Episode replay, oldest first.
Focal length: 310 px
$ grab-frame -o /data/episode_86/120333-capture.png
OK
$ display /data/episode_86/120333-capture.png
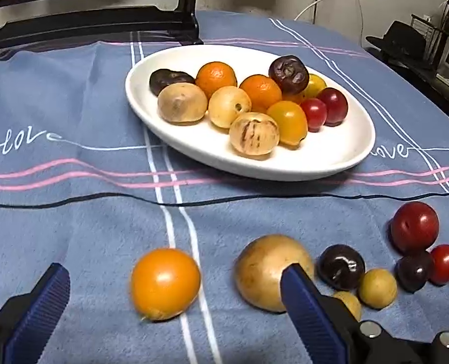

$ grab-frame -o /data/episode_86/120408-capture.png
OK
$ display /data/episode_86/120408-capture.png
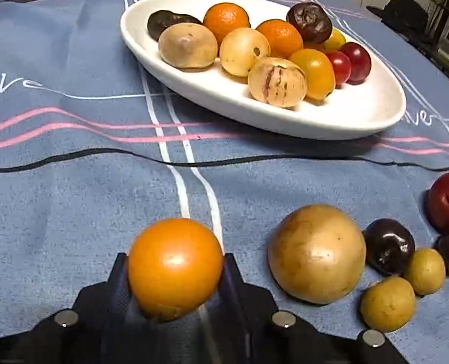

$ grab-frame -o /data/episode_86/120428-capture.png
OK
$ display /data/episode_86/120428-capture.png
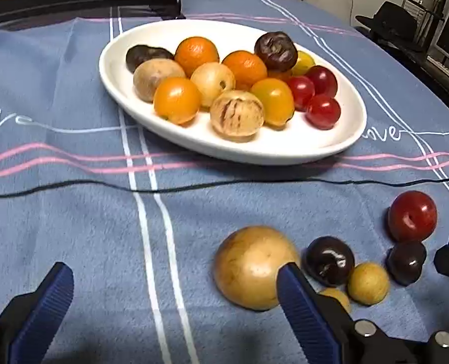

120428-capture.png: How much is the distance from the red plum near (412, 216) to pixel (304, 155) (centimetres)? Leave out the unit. 9.3
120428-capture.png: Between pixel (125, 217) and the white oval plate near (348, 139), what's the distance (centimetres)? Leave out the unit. 16.9
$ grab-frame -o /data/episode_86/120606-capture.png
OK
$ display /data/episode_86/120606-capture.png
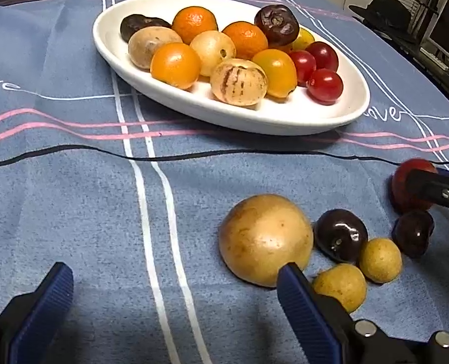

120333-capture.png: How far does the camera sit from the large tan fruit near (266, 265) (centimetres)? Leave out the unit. 15.7
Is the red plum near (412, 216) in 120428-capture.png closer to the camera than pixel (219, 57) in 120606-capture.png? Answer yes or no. yes
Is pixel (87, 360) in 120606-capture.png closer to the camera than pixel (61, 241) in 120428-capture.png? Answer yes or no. yes
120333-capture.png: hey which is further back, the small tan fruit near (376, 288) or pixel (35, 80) pixel (35, 80)
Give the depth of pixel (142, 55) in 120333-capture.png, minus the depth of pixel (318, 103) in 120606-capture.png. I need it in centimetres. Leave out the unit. 14.8
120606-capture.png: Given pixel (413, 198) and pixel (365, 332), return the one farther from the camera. pixel (413, 198)
